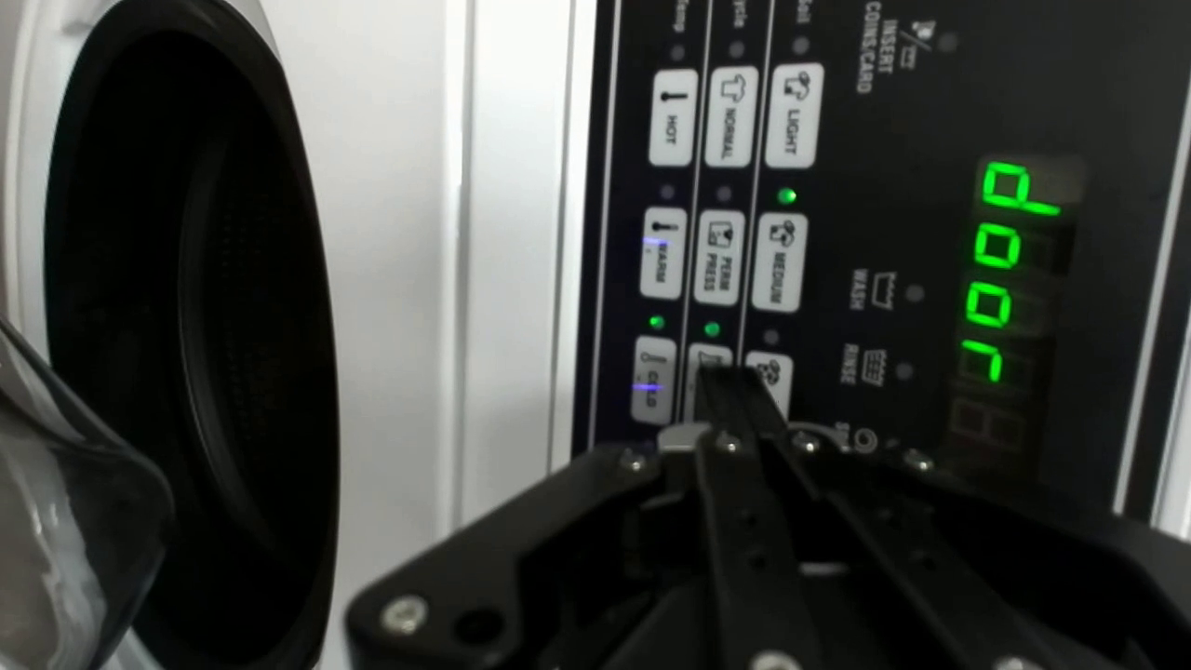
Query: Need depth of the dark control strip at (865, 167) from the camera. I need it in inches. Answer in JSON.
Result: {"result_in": 6.5}
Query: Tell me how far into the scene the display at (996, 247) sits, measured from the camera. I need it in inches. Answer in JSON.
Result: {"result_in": 6.0}
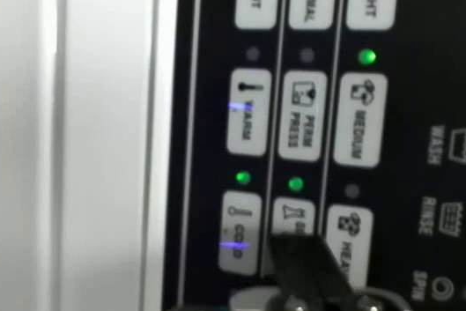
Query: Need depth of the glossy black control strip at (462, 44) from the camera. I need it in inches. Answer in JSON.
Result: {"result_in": 6.4}
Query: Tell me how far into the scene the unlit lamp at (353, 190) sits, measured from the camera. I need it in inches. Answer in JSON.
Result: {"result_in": 7.1}
